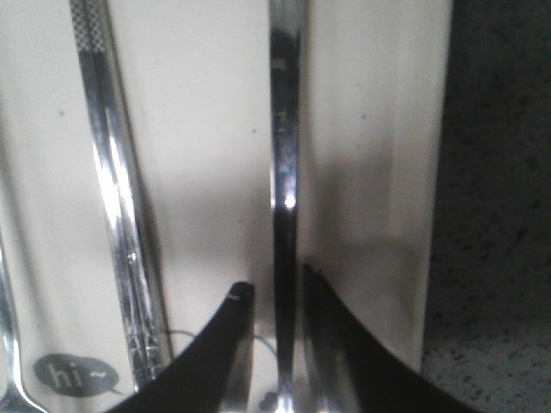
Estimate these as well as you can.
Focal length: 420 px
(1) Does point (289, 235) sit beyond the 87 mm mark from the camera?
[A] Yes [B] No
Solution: A
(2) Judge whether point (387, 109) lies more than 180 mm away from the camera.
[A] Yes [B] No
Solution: B
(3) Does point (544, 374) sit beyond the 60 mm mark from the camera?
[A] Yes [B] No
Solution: A
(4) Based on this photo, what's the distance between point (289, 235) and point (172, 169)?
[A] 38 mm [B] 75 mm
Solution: A
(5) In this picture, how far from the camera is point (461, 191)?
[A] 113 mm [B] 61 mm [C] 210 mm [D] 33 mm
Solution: A
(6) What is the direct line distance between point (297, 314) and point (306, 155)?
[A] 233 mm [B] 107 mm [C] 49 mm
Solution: C
